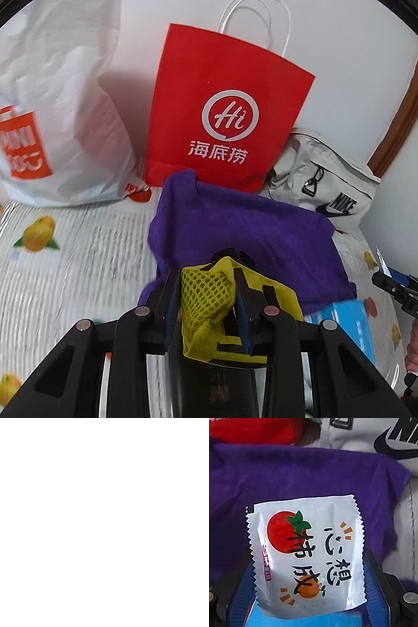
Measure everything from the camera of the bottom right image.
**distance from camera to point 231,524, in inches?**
Somewhere near 11.5 in.

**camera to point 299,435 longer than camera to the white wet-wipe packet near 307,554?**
Yes.

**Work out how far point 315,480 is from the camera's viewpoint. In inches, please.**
Estimated at 12.5 in.

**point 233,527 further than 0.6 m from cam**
No.

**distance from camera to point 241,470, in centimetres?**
Depth: 35.3 cm.

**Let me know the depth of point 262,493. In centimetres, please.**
It's roughly 31.6 cm from the lens.

